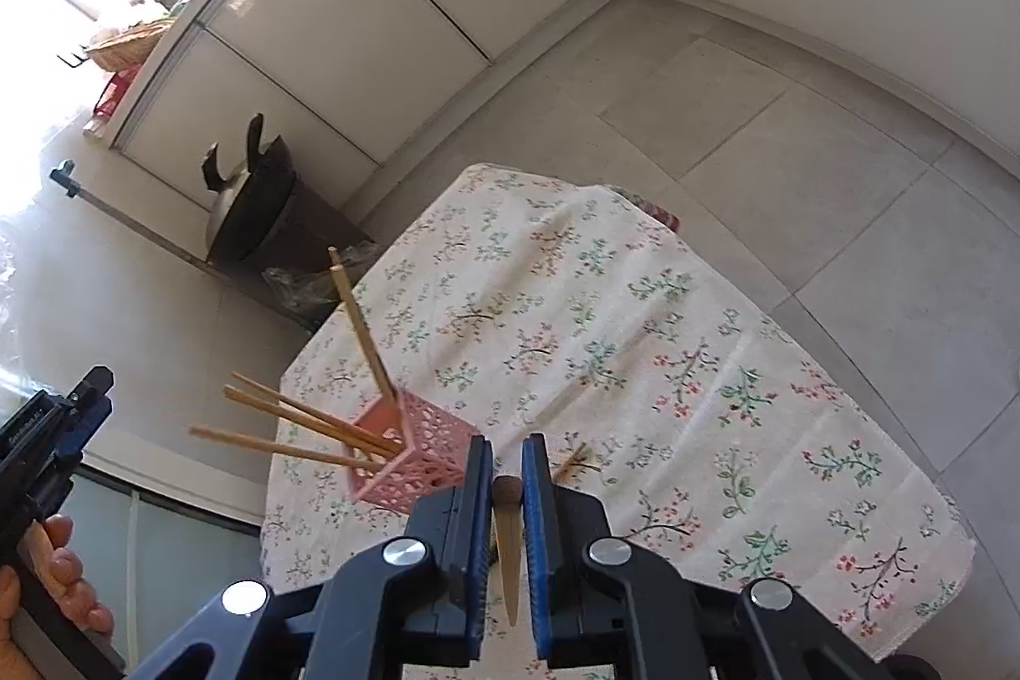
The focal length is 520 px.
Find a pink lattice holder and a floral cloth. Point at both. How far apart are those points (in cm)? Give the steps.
Pink lattice holder: at (434, 439), depth ≈ 38.6 cm
Floral cloth: at (532, 304), depth ≈ 48.5 cm
Difference across the image ≈ 13.4 cm
Depth difference = 48.5 − 38.6 = 9.9 cm
Distance = √(difference across the image² + depth difference²) = √(13.4² + 9.9²) = 16.7 cm
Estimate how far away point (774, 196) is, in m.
0.66
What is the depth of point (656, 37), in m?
0.99
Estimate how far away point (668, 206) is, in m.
0.77
